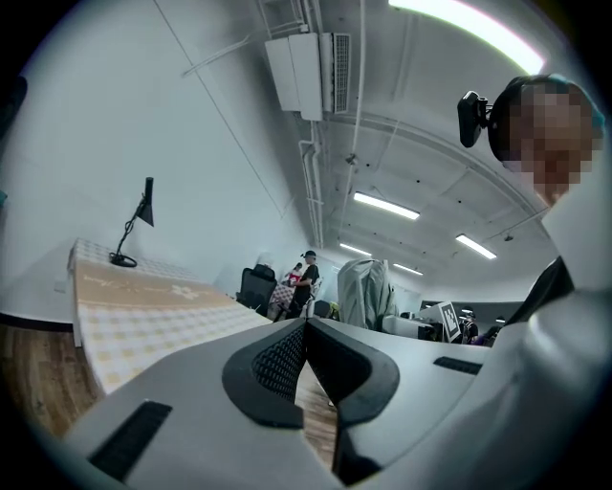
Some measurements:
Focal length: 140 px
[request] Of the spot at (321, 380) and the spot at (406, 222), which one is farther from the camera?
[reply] the spot at (406, 222)
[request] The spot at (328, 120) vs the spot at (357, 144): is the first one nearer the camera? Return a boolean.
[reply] true
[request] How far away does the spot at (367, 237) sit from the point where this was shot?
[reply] ~17.1 ft
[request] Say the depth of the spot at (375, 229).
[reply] ~15.3 ft
